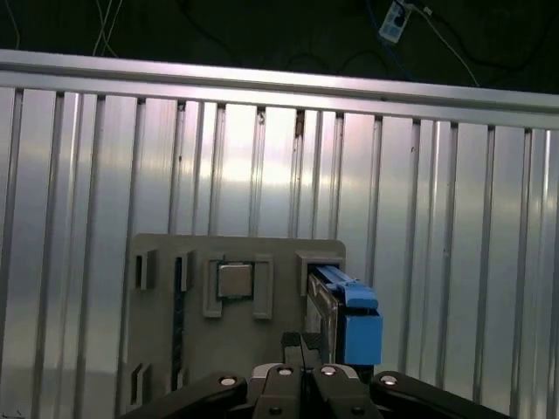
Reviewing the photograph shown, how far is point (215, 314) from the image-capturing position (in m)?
0.323

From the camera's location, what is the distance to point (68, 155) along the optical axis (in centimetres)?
33.9

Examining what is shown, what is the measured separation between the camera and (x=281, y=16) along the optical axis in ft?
3.916

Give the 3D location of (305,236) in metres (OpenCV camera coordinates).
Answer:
(0.027, 0.022, 0.346)

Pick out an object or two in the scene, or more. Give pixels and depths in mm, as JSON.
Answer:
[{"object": "small square chip", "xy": [235, 281], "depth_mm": 325}]

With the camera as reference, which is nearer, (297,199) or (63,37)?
(297,199)

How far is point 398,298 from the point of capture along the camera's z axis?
34.9cm

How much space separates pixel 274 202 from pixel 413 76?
1093 mm

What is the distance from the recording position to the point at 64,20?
46.40 inches

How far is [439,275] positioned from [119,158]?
344 mm

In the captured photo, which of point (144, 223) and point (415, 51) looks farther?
point (415, 51)

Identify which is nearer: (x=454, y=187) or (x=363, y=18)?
(x=454, y=187)

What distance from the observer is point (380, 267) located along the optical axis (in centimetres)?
34.9

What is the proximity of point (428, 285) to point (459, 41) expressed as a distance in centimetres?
121.0

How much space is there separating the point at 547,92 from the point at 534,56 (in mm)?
136

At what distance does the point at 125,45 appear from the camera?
1.177m

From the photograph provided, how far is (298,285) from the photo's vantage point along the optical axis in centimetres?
33.0

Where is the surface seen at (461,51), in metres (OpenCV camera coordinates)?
(0.652, -0.579, 1.217)
